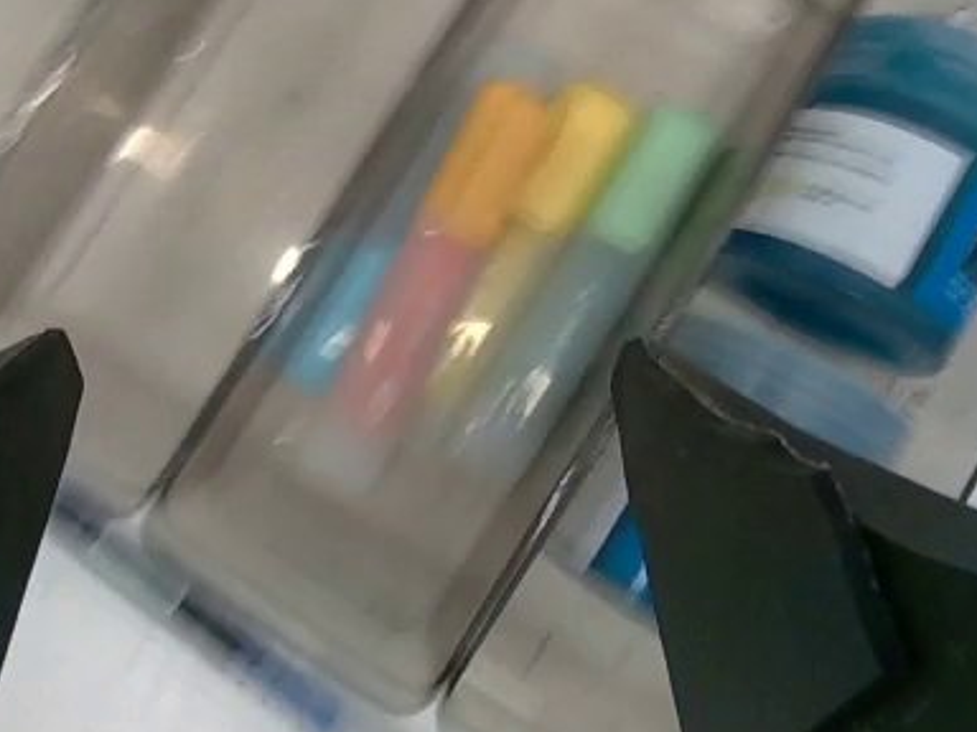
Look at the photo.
side offset the blue jar located at column 894, row 196 (cm)	12.6 right
the blue jar located at column 894, row 196 distance from viewpoint (cm)	23.4
